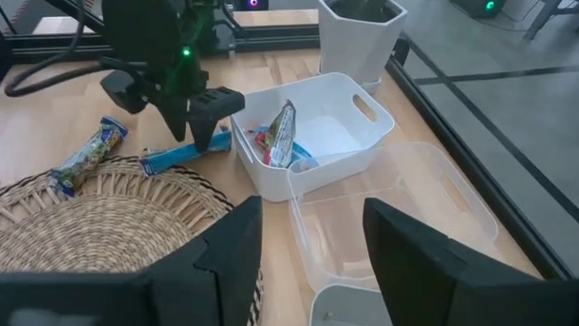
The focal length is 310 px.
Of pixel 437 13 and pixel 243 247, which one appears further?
pixel 437 13

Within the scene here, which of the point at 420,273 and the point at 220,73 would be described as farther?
the point at 220,73

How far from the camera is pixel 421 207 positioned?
1.391 feet

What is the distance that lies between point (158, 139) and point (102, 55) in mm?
264

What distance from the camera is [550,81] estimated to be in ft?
7.867

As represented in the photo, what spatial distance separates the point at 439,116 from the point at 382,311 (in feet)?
1.201

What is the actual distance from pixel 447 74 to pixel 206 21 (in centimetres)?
226.8

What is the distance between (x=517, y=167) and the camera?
5.691 ft

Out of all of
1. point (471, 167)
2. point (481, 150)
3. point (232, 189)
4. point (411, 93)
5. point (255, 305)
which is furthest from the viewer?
point (481, 150)

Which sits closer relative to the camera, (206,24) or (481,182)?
(481,182)

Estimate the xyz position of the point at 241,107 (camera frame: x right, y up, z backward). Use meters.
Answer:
(-0.054, 0.063, -0.346)

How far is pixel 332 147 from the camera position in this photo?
471mm

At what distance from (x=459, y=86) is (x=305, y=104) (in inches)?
86.72

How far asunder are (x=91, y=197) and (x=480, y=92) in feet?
8.258

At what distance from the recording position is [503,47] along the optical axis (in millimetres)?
2716

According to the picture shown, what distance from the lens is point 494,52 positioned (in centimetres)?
265.1

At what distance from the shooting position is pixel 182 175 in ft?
1.350

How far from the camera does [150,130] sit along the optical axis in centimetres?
47.4

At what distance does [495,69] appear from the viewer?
2.458m

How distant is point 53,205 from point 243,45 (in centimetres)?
44.7

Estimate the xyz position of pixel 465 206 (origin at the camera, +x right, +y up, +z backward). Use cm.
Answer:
(24.8, -6.2, -43.2)

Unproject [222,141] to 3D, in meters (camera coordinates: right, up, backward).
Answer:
(-0.096, 0.032, -0.439)

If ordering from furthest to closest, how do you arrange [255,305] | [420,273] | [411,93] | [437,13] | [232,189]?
[437,13], [411,93], [232,189], [255,305], [420,273]
